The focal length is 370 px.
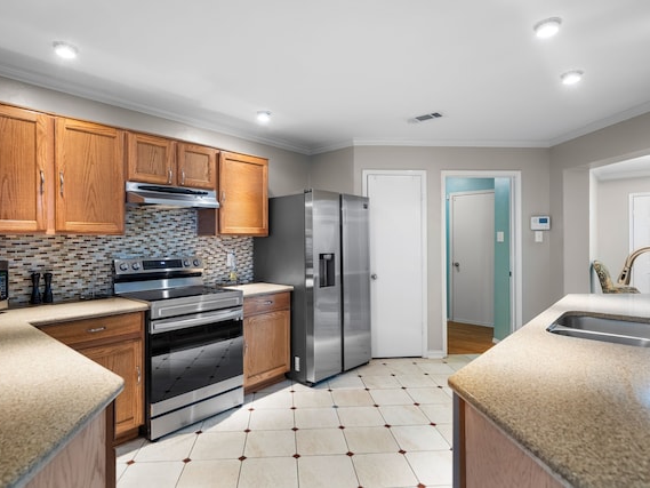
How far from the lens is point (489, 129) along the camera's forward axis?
3.71 m

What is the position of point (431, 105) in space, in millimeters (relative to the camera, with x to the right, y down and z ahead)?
(875, -1143, 3089)

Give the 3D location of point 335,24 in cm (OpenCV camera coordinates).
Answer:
(5, -114, 192)

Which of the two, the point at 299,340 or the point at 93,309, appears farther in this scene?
the point at 299,340

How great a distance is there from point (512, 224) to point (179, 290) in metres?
3.57

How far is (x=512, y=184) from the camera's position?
419 centimetres

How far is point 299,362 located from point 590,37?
121 inches

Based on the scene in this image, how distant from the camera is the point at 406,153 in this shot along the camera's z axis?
4047 mm

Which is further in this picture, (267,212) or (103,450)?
(267,212)

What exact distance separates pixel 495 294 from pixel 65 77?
4.75 m

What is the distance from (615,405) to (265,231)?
3.00 m

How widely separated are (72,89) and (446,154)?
3454 millimetres

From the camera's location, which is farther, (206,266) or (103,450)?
(206,266)

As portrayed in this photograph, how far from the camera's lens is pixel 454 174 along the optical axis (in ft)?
13.4

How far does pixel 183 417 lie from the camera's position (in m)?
2.53

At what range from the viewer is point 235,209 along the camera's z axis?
3338 millimetres

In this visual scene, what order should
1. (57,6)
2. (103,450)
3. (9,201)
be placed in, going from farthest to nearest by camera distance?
(9,201), (57,6), (103,450)

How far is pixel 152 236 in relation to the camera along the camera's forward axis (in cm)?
302

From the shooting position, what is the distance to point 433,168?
13.4ft

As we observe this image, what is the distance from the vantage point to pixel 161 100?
2798 mm

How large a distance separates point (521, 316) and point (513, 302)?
6.5 inches

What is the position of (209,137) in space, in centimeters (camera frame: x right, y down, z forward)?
(-106, -97, 335)

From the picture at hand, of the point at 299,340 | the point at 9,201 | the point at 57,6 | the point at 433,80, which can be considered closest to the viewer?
the point at 57,6
